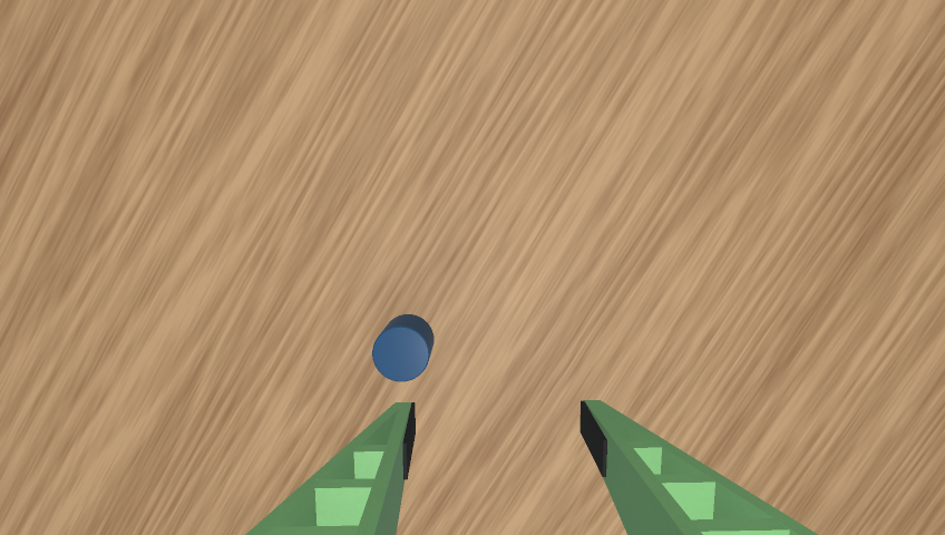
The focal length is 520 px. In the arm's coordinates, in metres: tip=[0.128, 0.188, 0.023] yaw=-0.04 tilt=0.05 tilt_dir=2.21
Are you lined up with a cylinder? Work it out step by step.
Cylinder: pixel (403, 348)
Where the gripper would land: (489, 334)
Gap right in the picture ≈ -0.034 m
Gap up in the picture ≈ 0.001 m
Picture right, in the arm's axes = (cos(yaw), sin(yaw)) = (cos(-0.04), sin(-0.04)) = (0.999, -0.040)
Picture up, in the arm's axes = (-sin(yaw), cos(yaw)) = (0.040, 0.999)
Move = gap right × picture right + gap up × picture up = -0.034 × (0.999, -0.040) + 0.001 × (0.040, 0.999) = (-0.034, 0.002) m
New position = tip + move = (0.128, 0.188) + (-0.034, 0.002) = (0.094, 0.190) m
Distance to move = √((-0.034)² + 0.002²) = 0.034 m
Lined up (within 0.02 m)? 0.034 ≥ 0.02, so no
